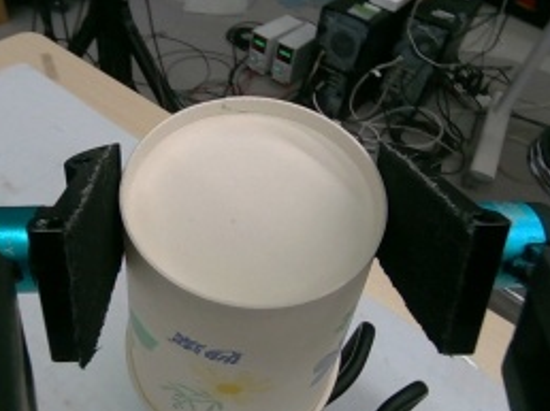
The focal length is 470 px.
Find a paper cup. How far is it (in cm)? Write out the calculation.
Pixel: (252, 201)
Edges: (128, 275), (365, 275)
Span in pixels = 365 − 128 = 237 px
True span ≈ 4.8 cm
Depth = focal length × true span ÷ span in pixels = 470 × 4.8 ÷ 237 = 9.5 cm
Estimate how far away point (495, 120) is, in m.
1.505
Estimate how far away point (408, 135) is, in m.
1.533
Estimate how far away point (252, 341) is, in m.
0.090
